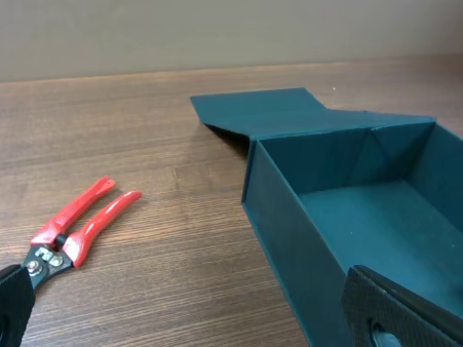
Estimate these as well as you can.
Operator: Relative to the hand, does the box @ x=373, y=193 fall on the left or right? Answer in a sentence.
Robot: The lateral correction needed for the box @ x=373, y=193 is to the right.
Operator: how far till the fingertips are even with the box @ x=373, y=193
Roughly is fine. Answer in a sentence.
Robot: To be level with the box @ x=373, y=193, the gripper must still advance 24 cm.
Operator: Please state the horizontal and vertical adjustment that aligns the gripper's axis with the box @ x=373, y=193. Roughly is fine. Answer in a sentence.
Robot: To line the gripper up with the box @ x=373, y=193 in its own frame, it should move 20 cm right and 12 cm down.
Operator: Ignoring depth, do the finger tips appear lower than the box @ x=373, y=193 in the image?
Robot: Yes.
